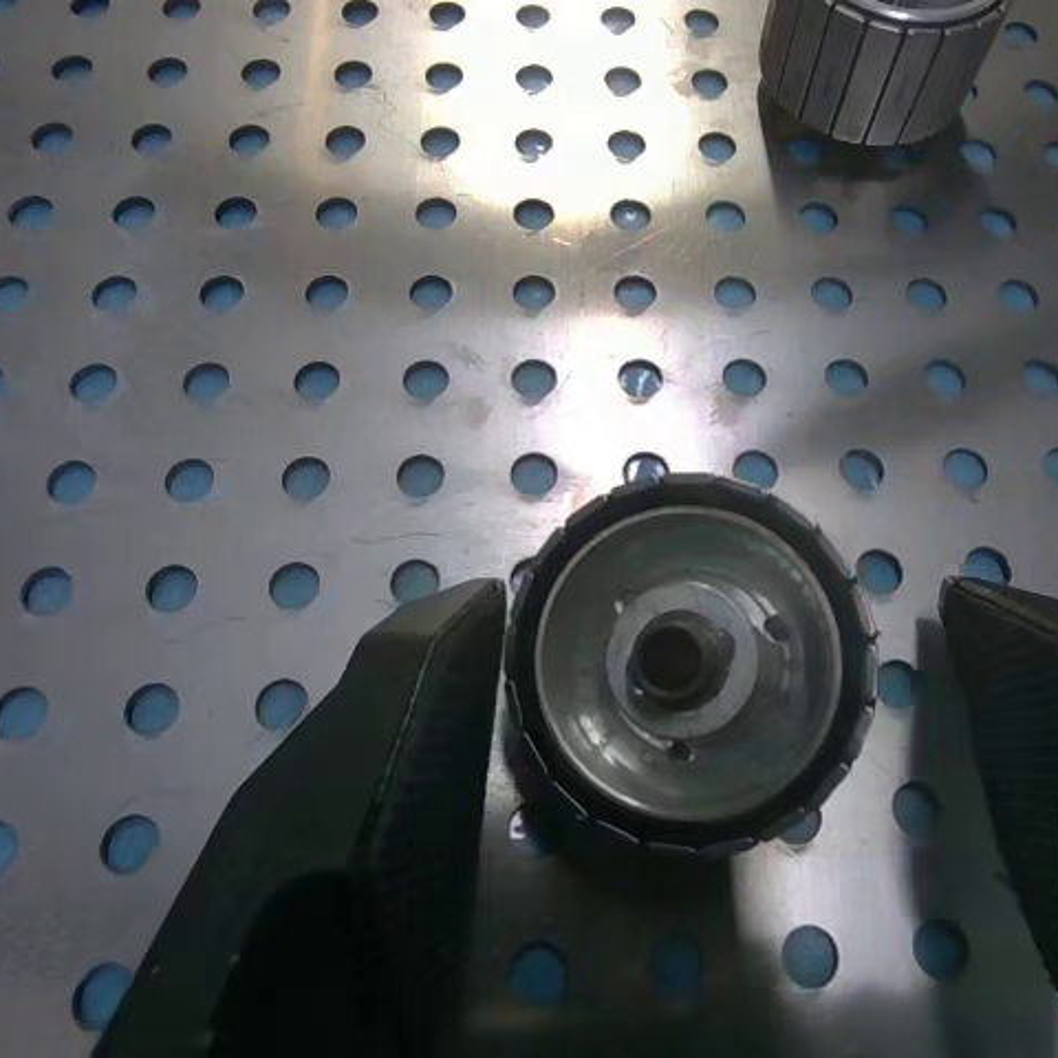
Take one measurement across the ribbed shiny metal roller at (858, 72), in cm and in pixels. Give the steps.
True size ≈ 3.4 cm
Edge pixels: (763, 72), (977, 72)
Size in the image = 977 - 763 = 214 px
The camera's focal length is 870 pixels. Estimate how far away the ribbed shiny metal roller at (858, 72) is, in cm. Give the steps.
Depth = focal length · true size / size in the image = 870 · 3.4 / 214 = 13.8 cm
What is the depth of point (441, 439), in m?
0.118
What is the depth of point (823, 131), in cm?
14.2
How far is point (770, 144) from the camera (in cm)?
14.3
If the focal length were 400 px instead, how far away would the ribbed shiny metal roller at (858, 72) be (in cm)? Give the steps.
Depth = focal length · true size / size in the image = 400 · 3.4 / 214 = 6.4 cm
